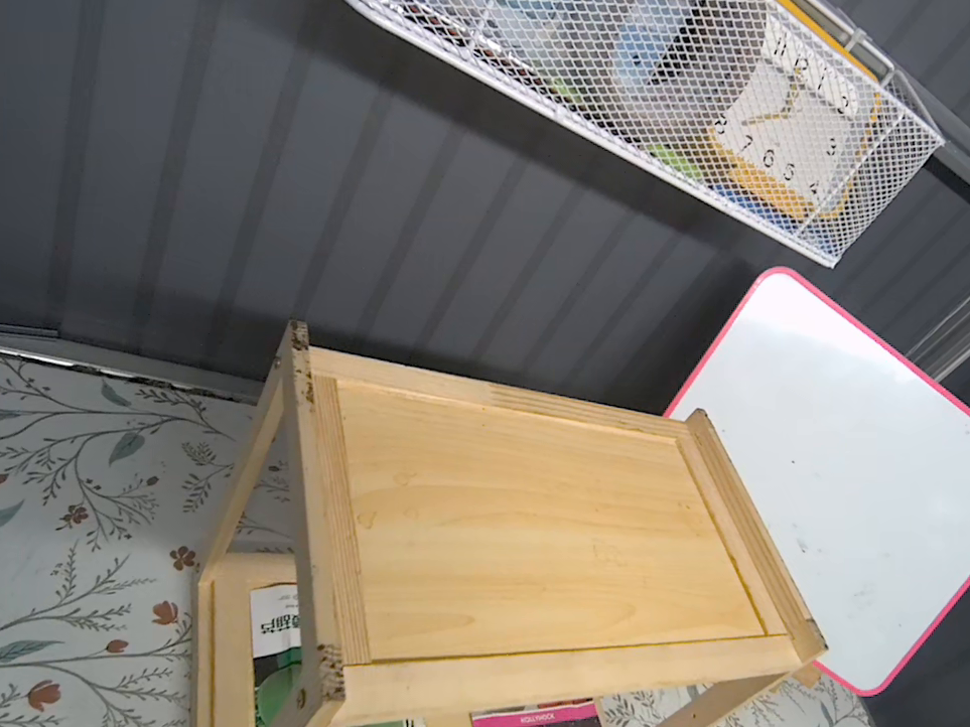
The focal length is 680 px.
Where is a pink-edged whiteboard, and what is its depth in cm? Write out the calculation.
Pixel: (893, 488)
Edges: (691, 375), (962, 591)
Apparent size = sqrt((962 - 691)^2 + (591 - 375)^2) = 347 px
Real size: about 34.2 cm
Distance from the camera = focal length * real size / apparent size = 680 * 34.2 / 347 = 67.0 cm
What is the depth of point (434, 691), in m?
0.273
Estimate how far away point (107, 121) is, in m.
0.441
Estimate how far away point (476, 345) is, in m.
0.669
